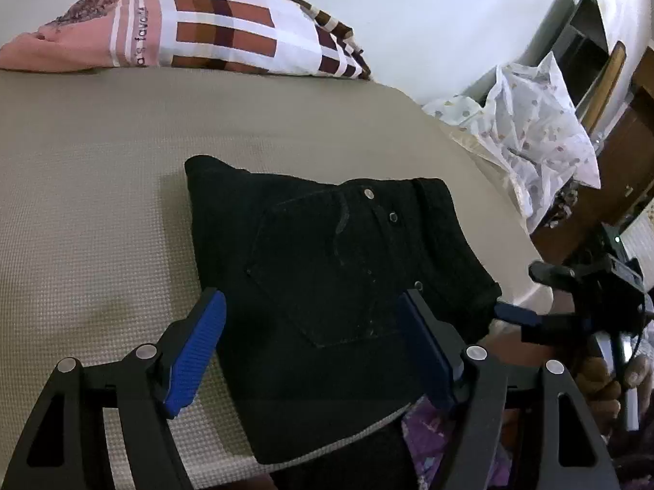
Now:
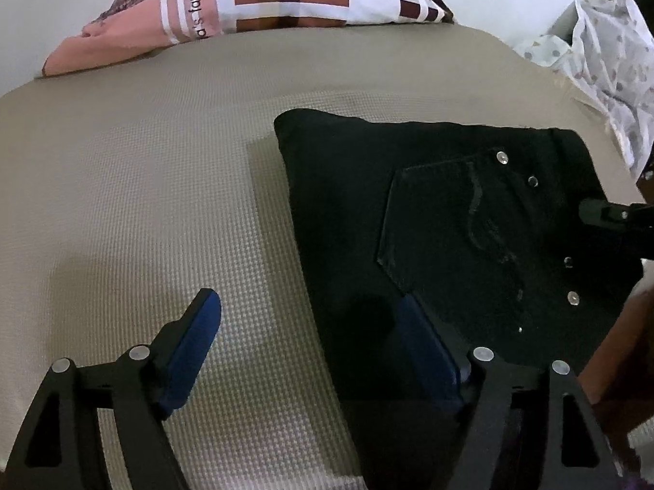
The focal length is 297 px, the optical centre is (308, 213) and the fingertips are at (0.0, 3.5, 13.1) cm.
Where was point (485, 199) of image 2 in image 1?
[351, 224]
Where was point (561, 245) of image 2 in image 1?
[413, 270]
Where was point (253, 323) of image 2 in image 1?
[156, 325]
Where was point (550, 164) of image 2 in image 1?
[410, 205]
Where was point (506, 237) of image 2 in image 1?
[367, 258]
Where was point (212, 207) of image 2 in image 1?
[128, 227]
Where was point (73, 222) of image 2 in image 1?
[6, 226]
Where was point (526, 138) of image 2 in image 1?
[391, 184]
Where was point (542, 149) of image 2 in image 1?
[404, 193]
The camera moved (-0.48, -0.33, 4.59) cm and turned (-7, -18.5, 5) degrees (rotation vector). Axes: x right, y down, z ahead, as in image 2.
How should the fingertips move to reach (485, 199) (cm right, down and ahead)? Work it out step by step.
Match in image 1: (351, 224)
Lens distortion: too large to triangulate
Depth by eye: about 16.3 cm
Right of the camera: about 11.1 cm
Down from the camera: about -0.9 cm
Offset = (right, down, depth) - fingertips = (11.1, -0.9, 16.3) - (0.0, 3.5, 13.1) = (11.1, -4.4, 3.2) cm
Between the fingers? no
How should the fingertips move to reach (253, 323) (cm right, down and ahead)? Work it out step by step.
Match in image 1: (156, 325)
Lens distortion: too large to triangulate
Depth by eye: about 15.8 cm
Right of the camera: about -3.2 cm
Down from the camera: about 6.2 cm
Offset = (right, down, depth) - fingertips = (-3.2, 6.2, 15.8) - (0.0, 3.5, 13.1) = (-3.2, 2.7, 2.7) cm
Between the fingers? no
